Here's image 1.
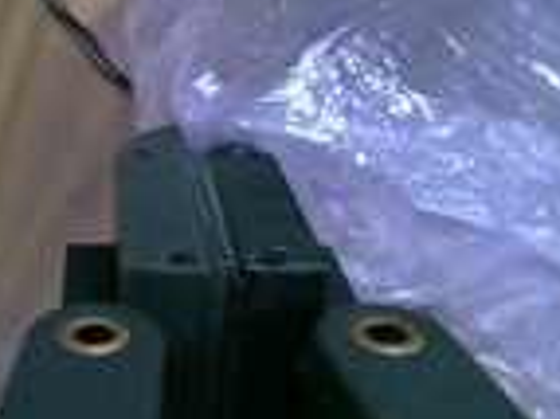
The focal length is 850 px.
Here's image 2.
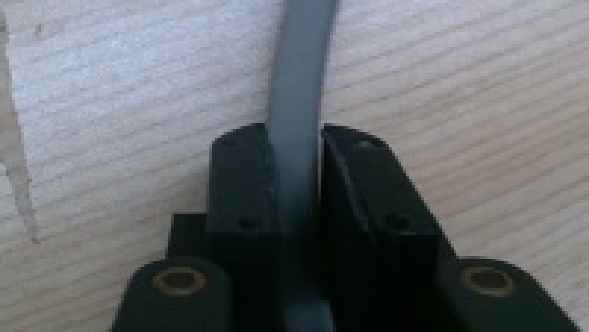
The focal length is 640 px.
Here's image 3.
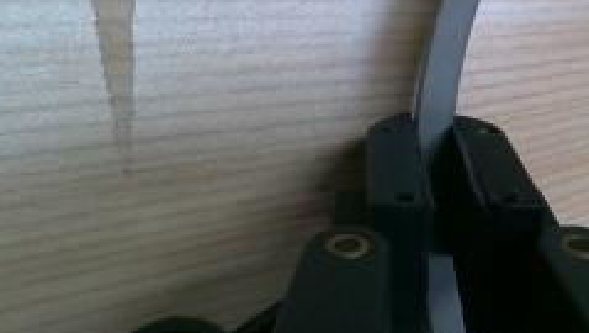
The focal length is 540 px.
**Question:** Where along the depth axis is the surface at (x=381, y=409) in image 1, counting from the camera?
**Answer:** 6.6 centimetres

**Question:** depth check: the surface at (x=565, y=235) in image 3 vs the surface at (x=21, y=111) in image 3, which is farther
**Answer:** the surface at (x=21, y=111) in image 3

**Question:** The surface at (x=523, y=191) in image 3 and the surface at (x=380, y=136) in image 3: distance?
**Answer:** 3.1 centimetres

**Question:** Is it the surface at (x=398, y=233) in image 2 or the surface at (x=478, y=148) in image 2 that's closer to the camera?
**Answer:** the surface at (x=398, y=233) in image 2

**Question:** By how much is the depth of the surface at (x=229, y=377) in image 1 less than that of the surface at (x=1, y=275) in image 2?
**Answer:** 2.3 centimetres

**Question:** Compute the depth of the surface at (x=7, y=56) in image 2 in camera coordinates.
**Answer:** 10.8 centimetres

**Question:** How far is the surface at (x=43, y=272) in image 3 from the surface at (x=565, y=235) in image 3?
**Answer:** 8.4 centimetres

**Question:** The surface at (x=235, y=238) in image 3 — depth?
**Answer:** 10.6 centimetres

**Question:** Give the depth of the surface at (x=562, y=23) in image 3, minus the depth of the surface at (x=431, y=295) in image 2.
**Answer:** 4.9 centimetres

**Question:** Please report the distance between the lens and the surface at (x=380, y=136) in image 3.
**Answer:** 9.7 centimetres

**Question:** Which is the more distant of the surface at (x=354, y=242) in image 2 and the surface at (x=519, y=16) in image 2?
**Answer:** the surface at (x=519, y=16) in image 2

